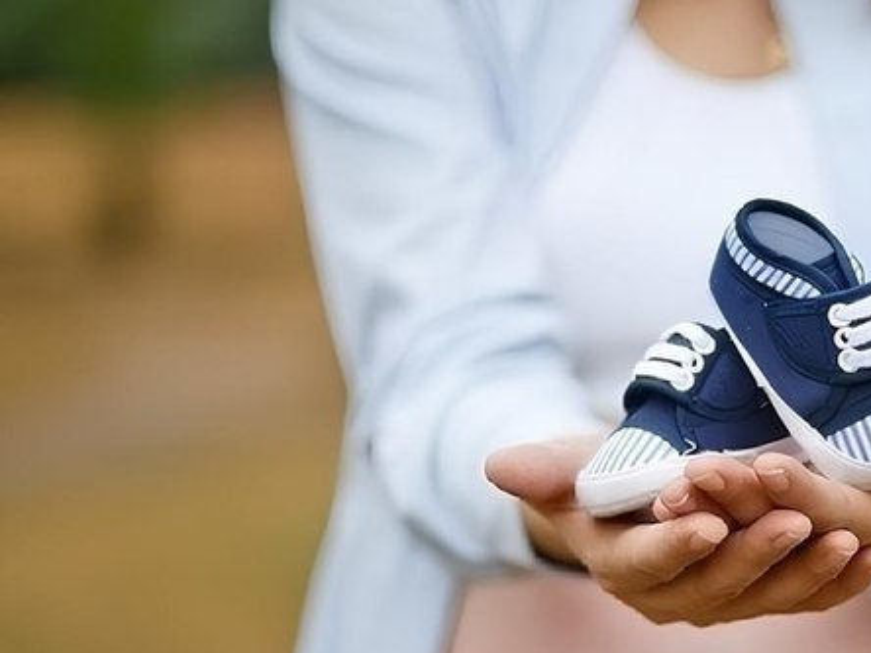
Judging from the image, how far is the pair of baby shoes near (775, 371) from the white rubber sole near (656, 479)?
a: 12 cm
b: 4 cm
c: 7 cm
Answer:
c
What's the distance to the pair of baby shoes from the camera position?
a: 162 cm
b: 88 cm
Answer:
a
